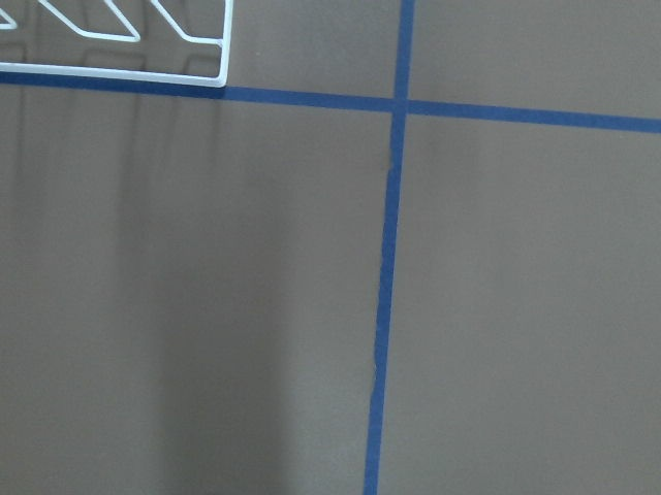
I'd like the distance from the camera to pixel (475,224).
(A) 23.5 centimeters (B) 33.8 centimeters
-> B
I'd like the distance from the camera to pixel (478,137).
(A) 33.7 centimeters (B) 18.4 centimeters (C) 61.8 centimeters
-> A
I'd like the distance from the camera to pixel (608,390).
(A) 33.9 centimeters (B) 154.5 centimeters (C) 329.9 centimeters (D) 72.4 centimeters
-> A
